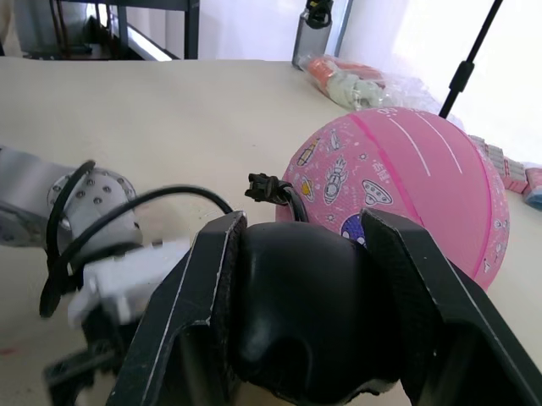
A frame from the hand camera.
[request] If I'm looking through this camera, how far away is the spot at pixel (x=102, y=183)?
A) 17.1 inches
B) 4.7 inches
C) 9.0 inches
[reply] C)
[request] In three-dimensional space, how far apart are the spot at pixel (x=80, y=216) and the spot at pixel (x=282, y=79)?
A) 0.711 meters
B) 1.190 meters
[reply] A)
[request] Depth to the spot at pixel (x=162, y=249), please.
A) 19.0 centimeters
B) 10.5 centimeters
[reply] A)
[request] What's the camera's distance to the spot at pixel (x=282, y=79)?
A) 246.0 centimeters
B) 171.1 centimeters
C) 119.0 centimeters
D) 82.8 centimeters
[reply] D)
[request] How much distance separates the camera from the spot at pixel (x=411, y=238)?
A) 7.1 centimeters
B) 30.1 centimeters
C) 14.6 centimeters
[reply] A)
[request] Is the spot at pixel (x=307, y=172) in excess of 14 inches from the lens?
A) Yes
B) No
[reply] B)
